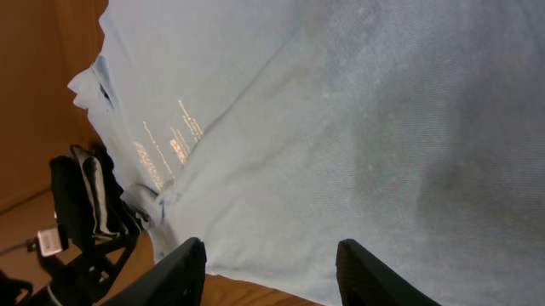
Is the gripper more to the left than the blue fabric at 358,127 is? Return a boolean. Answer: true
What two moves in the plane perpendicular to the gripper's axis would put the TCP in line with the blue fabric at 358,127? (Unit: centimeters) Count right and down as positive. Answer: (4.4, -2.5)
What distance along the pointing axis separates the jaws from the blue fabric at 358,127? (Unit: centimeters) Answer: 5.9
